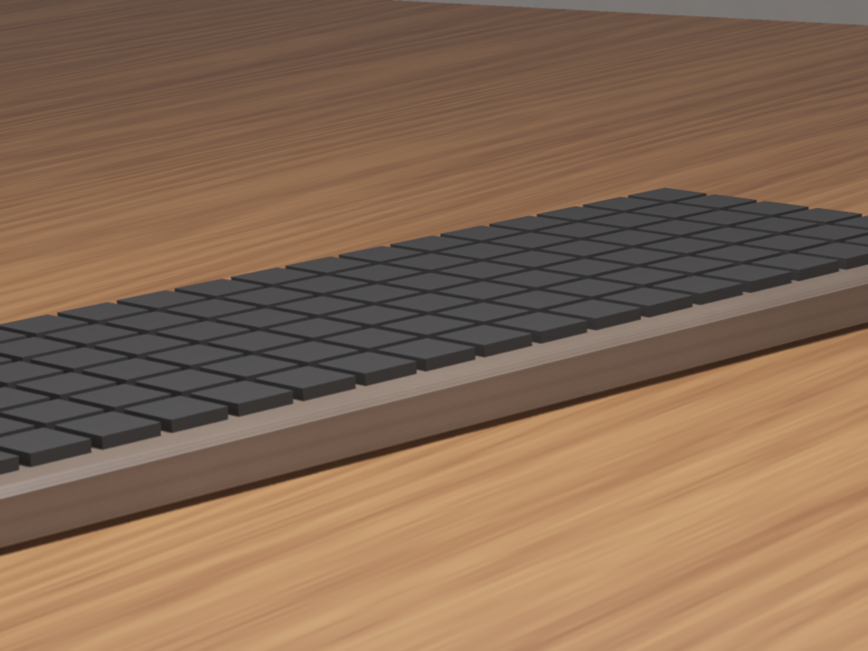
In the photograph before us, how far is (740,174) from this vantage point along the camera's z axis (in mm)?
1134

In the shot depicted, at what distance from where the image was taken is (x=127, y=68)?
1439mm

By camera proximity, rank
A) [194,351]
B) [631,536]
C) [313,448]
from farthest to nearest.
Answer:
[194,351] > [313,448] > [631,536]

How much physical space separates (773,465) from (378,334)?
0.112 m

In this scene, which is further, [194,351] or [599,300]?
[599,300]

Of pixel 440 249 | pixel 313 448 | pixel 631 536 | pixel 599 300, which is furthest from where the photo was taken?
pixel 440 249

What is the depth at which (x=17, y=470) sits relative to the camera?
28.07 inches

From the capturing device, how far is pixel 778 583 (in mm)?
666

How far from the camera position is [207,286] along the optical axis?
885mm

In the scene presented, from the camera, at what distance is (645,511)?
721 mm

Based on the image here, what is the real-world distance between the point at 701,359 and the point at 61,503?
19.8cm

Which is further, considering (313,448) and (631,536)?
(313,448)

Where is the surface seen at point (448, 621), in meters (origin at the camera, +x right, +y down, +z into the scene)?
(0.003, 0.055, 0.647)

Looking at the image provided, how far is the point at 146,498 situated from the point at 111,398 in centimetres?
4.3

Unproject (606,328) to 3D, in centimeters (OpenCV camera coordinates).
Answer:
(4.1, 0.1, 83.4)

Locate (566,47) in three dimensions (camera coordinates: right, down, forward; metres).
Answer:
(0.056, -0.117, 1.463)

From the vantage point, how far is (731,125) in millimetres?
1237

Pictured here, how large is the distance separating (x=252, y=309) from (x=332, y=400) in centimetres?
9.3

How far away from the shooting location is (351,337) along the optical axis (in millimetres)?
818

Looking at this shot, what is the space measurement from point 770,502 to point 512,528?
5.6 cm

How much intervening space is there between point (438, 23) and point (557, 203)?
1.577 feet

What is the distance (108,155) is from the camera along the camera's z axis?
1.210 meters

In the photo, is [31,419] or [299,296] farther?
[299,296]
